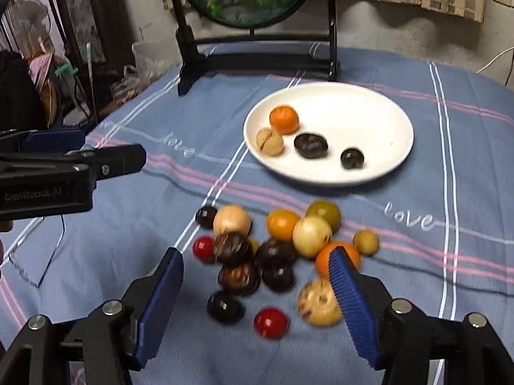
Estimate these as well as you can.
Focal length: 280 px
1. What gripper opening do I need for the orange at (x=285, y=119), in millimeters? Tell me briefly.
The width of the orange at (x=285, y=119) is 45 mm.
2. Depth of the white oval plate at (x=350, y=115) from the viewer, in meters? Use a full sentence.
Seen from the camera, the white oval plate at (x=350, y=115) lies at a depth of 0.445 m.
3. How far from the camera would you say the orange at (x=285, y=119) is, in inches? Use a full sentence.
The camera is separated from the orange at (x=285, y=119) by 16.3 in.
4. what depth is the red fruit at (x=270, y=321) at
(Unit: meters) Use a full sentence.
Seen from the camera, the red fruit at (x=270, y=321) lies at a depth of 0.223 m.
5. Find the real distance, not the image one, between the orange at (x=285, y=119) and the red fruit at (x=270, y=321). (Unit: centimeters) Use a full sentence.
The orange at (x=285, y=119) and the red fruit at (x=270, y=321) sit about 29.1 cm from each other.
